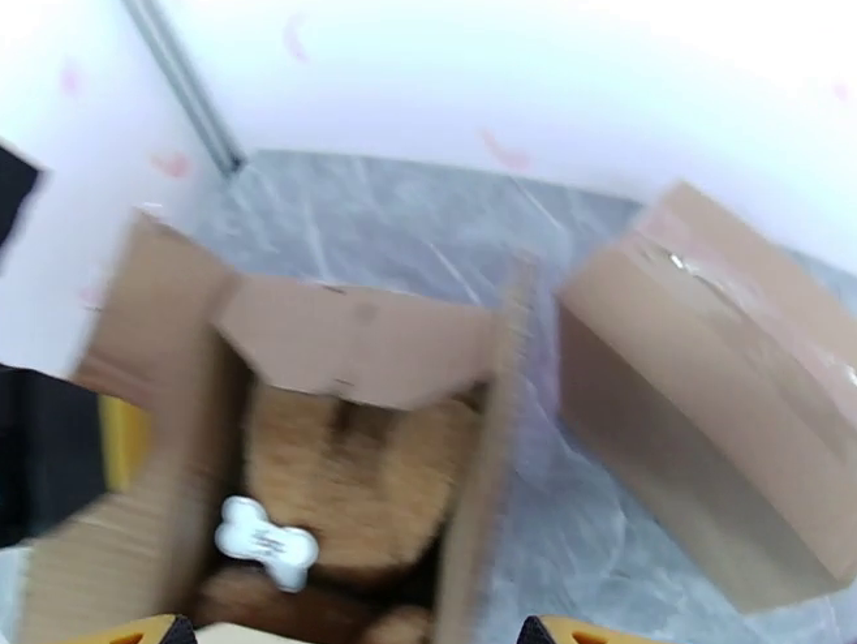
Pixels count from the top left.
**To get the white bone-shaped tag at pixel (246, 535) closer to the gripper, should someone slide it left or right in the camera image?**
Right

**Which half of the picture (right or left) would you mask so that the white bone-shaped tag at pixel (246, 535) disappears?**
Left

